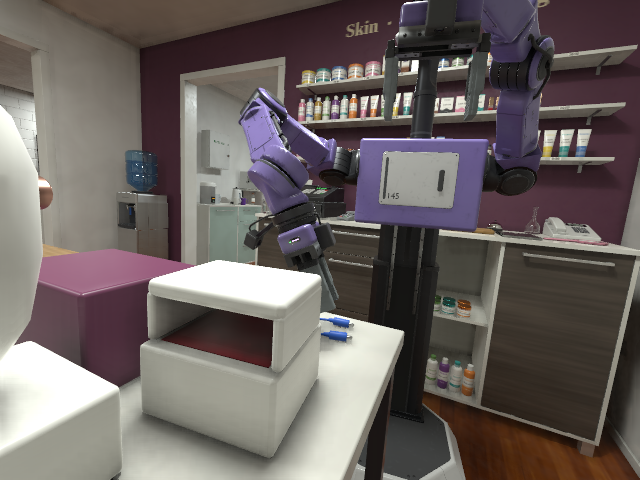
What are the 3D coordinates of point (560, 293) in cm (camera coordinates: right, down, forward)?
(103.5, 23.0, 124.6)

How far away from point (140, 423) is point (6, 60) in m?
5.278

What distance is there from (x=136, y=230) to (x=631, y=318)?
11.421 ft

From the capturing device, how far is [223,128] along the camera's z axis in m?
4.068

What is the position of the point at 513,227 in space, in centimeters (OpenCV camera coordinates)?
(116.1, -7.5, 173.7)

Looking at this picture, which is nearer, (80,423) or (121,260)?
(80,423)

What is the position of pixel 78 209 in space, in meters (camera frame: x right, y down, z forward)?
(-2.185, -0.276, 2.620)

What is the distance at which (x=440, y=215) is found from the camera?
797 mm

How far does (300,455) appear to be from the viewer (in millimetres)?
256

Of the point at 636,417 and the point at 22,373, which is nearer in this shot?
the point at 22,373

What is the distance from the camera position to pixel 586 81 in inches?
60.27

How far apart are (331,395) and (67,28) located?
3.527 meters

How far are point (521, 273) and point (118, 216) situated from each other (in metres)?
3.239

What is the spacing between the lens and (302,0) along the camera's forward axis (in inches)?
80.89

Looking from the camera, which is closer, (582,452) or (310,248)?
(310,248)

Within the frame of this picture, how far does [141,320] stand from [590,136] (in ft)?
7.047

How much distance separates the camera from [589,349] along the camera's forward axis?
1.224 m

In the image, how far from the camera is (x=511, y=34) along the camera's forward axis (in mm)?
490

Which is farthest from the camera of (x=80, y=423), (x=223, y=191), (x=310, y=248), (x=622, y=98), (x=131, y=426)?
(x=223, y=191)

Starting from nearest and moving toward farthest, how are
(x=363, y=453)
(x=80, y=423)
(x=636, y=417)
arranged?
(x=80, y=423), (x=363, y=453), (x=636, y=417)

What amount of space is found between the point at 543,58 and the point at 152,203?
9.954 ft

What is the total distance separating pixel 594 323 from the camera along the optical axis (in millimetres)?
1207

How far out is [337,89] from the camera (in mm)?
2055
